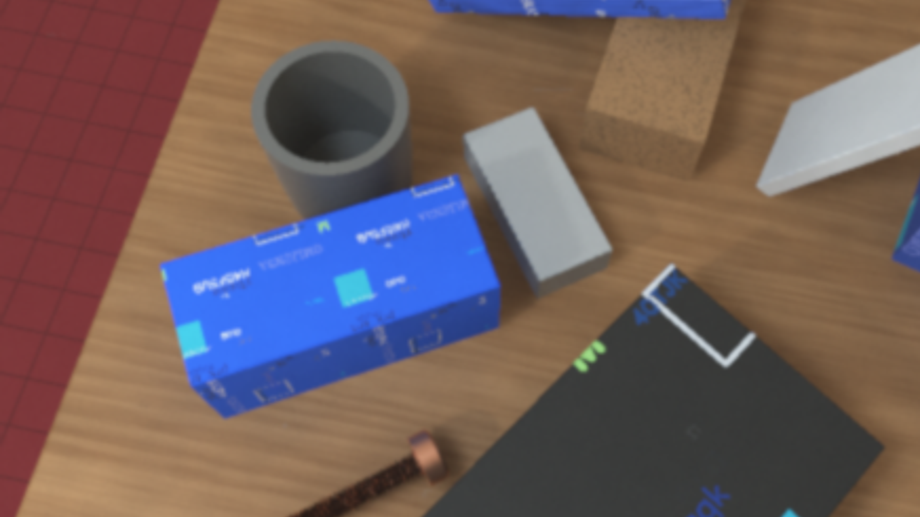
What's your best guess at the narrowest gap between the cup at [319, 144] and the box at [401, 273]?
0.7 cm
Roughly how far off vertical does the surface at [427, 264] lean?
90°
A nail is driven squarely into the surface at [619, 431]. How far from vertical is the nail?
0°
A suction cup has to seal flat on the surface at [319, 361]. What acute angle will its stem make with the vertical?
90°
